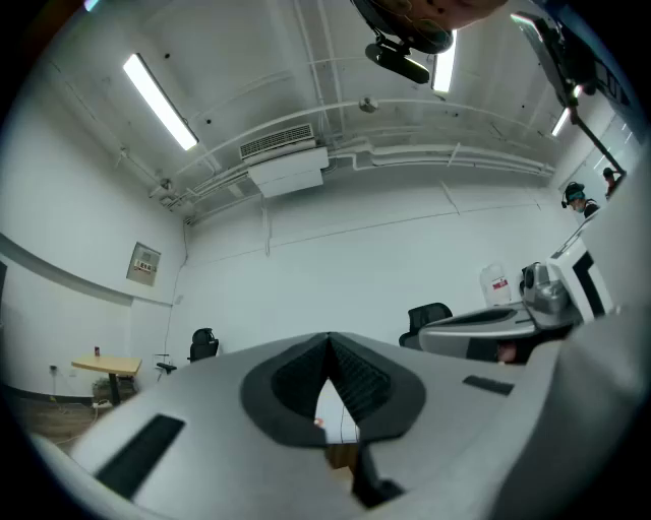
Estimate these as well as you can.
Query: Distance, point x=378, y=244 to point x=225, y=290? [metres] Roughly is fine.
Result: 1.8 m
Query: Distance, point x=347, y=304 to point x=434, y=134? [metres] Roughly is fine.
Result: 2.0 m
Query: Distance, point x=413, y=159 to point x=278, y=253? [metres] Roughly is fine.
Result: 1.9 m
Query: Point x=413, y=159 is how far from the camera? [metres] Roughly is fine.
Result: 1.5 m
